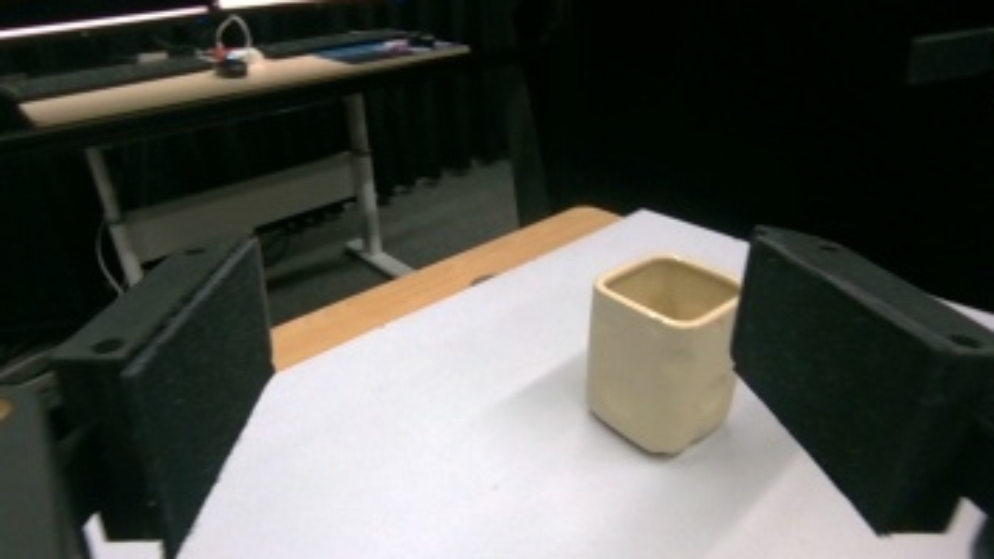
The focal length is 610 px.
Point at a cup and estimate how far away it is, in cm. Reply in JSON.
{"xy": [664, 349], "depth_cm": 36.4}
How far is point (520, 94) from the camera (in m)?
1.614
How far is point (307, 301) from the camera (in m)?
1.897
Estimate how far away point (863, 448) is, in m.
0.077
